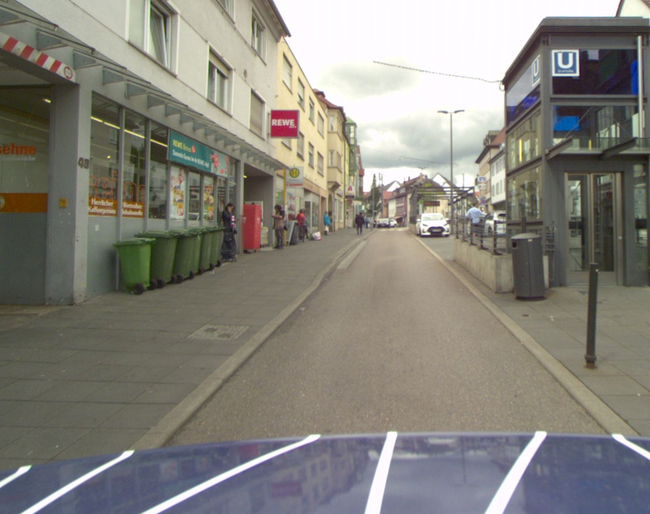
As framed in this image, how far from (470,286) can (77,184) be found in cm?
719

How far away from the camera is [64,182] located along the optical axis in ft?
23.8

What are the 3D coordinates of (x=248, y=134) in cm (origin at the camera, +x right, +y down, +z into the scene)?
(-243, -418, 1510)

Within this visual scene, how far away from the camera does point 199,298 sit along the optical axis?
877cm

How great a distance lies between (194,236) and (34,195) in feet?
9.29

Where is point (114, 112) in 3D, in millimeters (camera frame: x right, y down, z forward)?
(-3597, -2561, 8169)

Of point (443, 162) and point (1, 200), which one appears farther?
point (443, 162)

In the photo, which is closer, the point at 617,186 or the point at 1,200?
the point at 617,186

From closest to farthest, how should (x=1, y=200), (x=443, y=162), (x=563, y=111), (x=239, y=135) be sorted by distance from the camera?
(x=563, y=111), (x=1, y=200), (x=239, y=135), (x=443, y=162)

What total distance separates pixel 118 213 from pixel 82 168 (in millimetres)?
1250

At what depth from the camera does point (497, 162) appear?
5164cm

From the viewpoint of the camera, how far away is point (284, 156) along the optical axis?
1994 cm

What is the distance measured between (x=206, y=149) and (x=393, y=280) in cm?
593

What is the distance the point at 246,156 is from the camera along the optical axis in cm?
1437

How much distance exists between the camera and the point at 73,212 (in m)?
7.36

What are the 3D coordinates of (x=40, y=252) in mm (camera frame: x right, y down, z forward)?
(-4141, -114, 7370)

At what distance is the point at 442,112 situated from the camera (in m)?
27.5

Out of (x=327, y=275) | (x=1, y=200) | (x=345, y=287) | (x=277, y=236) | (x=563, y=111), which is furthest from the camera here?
(x=277, y=236)

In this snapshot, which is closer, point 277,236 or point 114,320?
point 114,320

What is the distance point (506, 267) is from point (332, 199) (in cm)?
3017

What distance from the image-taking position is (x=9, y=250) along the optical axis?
7.50m

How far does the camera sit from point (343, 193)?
45541 mm

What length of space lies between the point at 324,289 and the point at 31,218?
5213 millimetres
